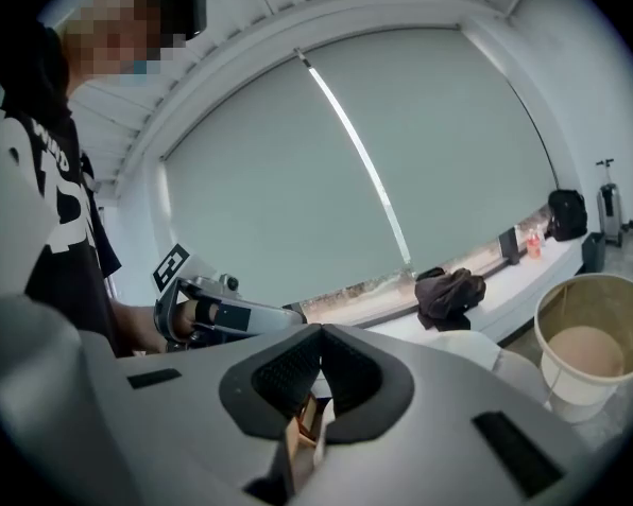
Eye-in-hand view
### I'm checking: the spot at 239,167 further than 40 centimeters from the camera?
yep

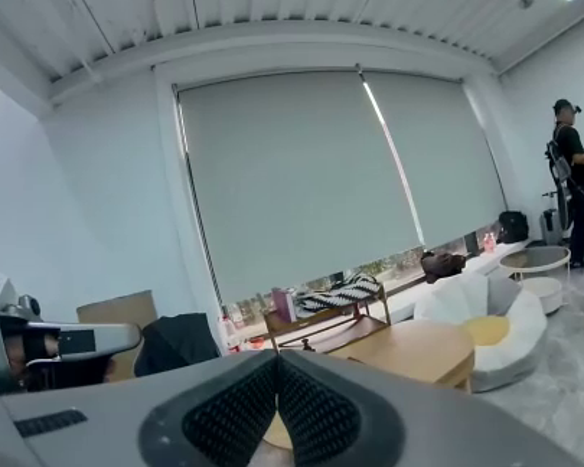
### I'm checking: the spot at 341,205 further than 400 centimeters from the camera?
nope

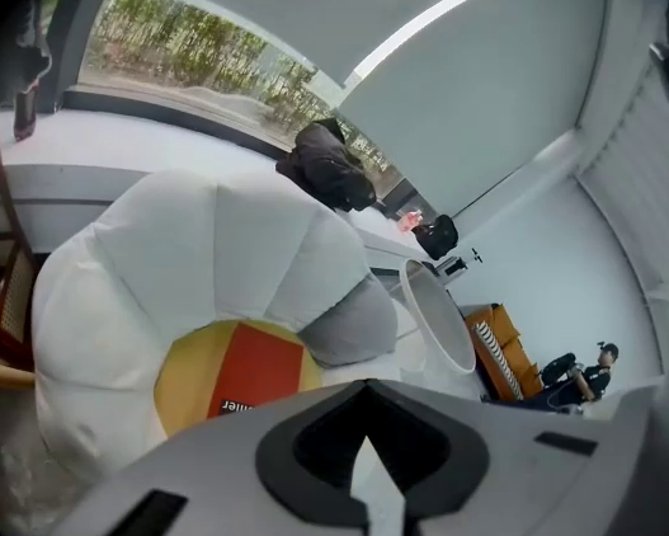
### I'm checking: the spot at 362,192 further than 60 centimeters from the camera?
yep

